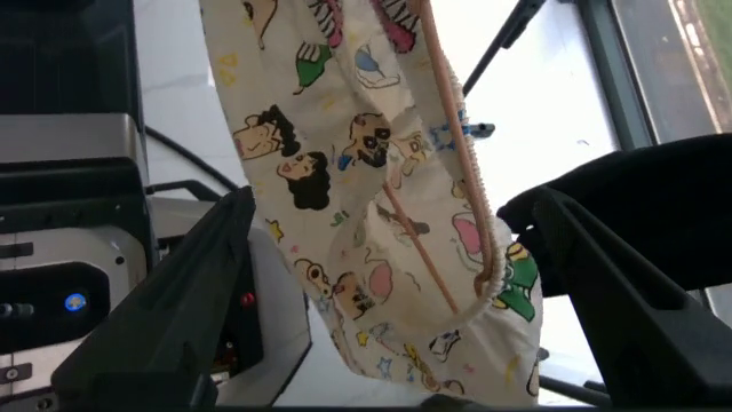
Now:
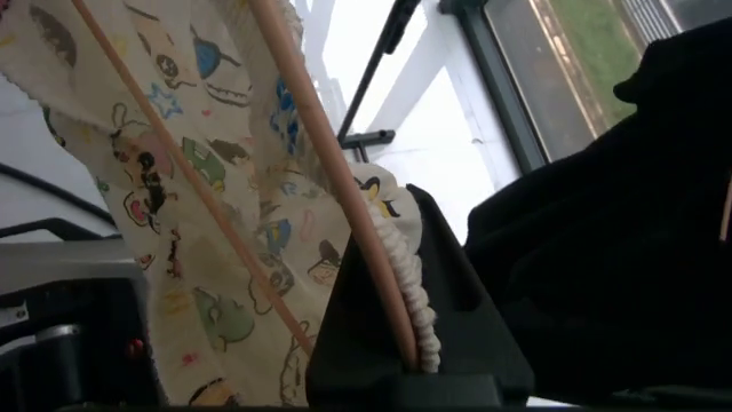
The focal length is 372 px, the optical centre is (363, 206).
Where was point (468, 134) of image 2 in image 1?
[572, 130]
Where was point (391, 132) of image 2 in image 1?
[491, 125]
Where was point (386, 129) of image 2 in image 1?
[486, 123]
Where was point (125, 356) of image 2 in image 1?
[240, 303]
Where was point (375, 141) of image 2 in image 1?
[474, 134]
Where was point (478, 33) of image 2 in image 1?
[599, 22]
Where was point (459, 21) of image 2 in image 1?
[578, 8]
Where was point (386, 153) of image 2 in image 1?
[481, 145]
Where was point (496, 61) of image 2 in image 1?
[615, 52]
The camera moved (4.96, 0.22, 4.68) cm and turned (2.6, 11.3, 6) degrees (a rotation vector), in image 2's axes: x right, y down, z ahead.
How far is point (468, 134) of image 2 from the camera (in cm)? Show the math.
In image 1: (572, 130)
Lens distortion: small
Without the rotation = (572, 130) rotated by (-2.6, -11.3, -6) degrees = (476, 137)
Disparity in x = 476 - 468 = 8 px, too small to triangulate
Estimated depth ≈ 139.4 cm
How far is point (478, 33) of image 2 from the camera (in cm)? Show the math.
In image 1: (599, 22)
Lens distortion: small
Without the rotation = (599, 22) rotated by (-2.6, -11.3, -6) degrees = (486, 41)
Disparity in x = 486 - 478 = 8 px, too small to triangulate
Estimated depth ≈ 149.8 cm
